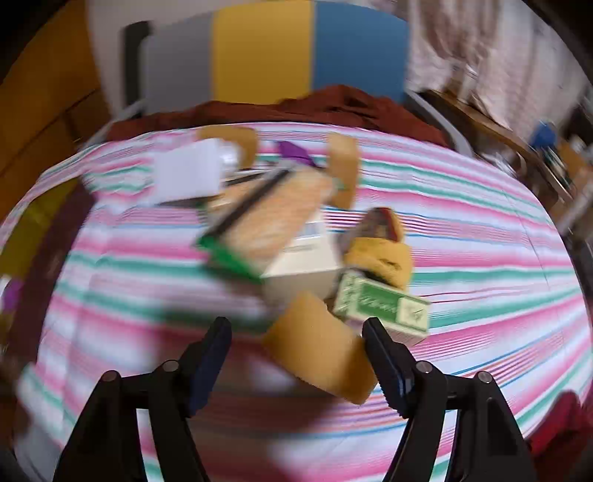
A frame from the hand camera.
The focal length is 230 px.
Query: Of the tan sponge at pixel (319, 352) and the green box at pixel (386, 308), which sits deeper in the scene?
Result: the green box
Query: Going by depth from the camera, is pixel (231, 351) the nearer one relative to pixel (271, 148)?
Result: yes
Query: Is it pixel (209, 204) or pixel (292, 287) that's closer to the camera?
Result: pixel (292, 287)
